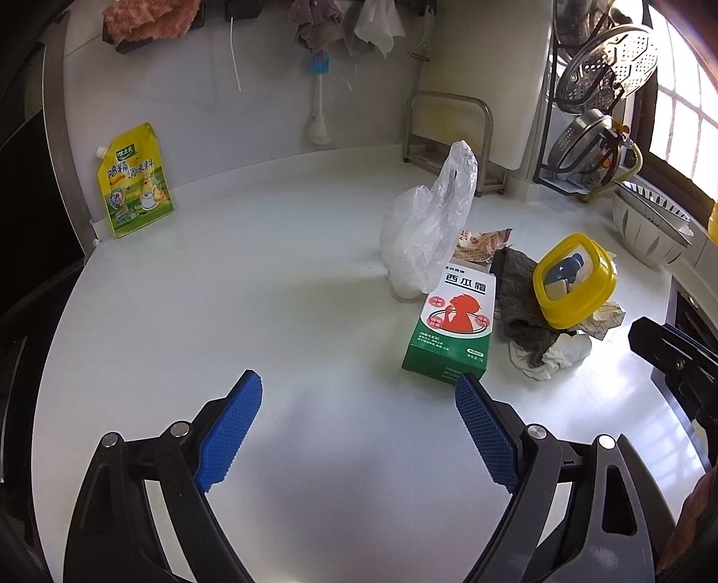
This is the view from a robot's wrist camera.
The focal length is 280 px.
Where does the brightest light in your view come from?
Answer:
The window on the right.
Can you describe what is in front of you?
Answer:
I'm looking at a white counter in what seems to be a kitchen, with most of its surface clear. A green and white box, a plastic bag, some cloths and a yellow-rimmed container are gathered on the right, and a yellow pouch stands against the wall on the left. Cloths hang along the back wall, and a rack of metal kitchenware stands near a window.
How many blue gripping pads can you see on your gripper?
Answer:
There are two blue gripping pads.
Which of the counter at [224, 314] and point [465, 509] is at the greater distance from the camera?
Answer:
The counter at [224, 314]
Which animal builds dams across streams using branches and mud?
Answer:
Beavers build dams from branches and mud.
